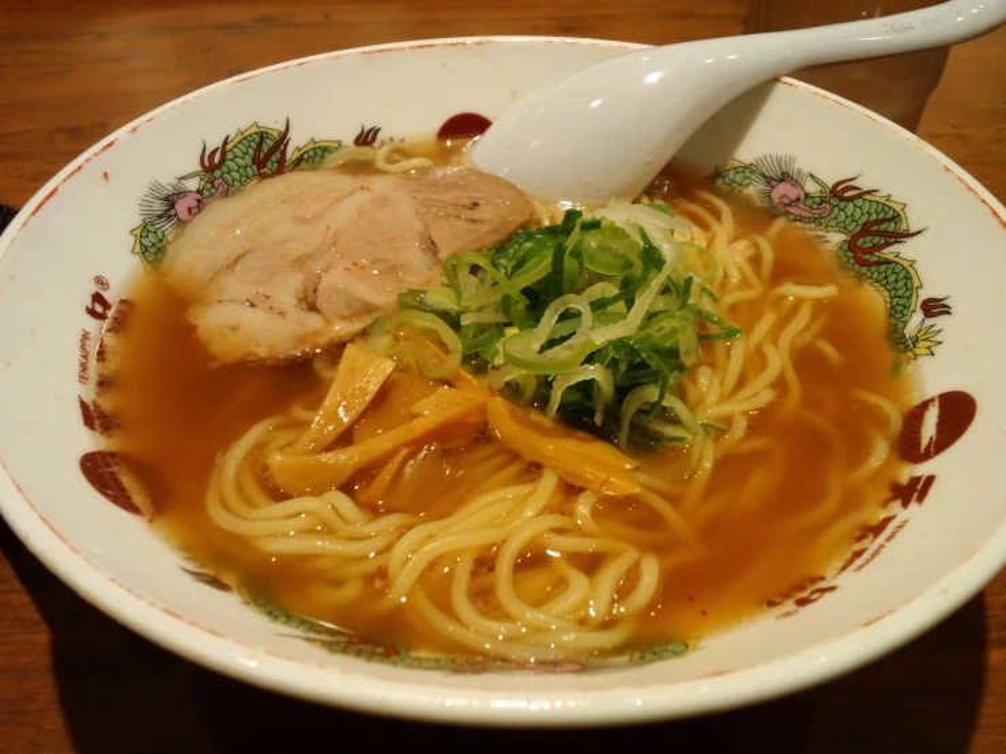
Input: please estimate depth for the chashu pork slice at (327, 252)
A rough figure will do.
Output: 26 cm
